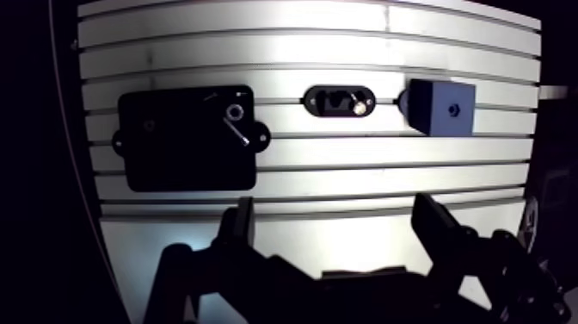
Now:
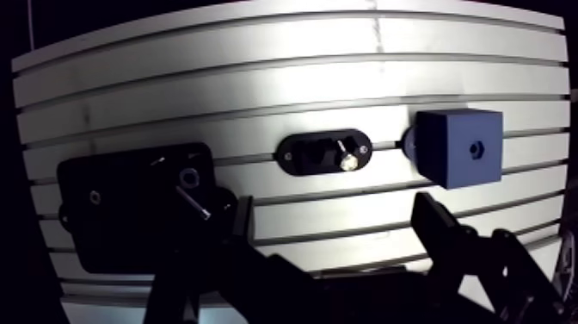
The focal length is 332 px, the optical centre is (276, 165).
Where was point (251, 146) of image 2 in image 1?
[284, 91]
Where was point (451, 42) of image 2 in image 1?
[443, 29]
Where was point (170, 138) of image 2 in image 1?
[221, 80]
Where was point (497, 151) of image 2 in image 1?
[470, 112]
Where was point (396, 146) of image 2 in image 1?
[393, 102]
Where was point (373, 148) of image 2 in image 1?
[376, 102]
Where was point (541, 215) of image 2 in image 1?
[508, 178]
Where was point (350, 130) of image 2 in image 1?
[360, 86]
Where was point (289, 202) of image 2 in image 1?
[309, 137]
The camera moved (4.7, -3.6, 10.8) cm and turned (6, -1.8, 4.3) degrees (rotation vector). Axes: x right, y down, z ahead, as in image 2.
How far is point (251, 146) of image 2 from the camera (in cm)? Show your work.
Same point in image 1: (284, 91)
Lens distortion: small
With the camera's turn undone = (284, 91) rotated by (-6, 1.8, -4.3) degrees = (290, 126)
Disparity in x = 290 − 251 = 39 px
Pixels from centre = 290 − 276 = 14 px
Depth = (focal length × move right − pixels from centre × move ahead) / disparity = (332 × 4.7 − 14 × 10.8) / 39 = (1560.4 − 151.2) / 39 = 1409.2 / 39 = 36.1 cm
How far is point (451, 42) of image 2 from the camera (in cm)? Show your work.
Same point in image 1: (443, 29)
Lens distortion: too large to triangulate
Depth ≈ 33.2 cm
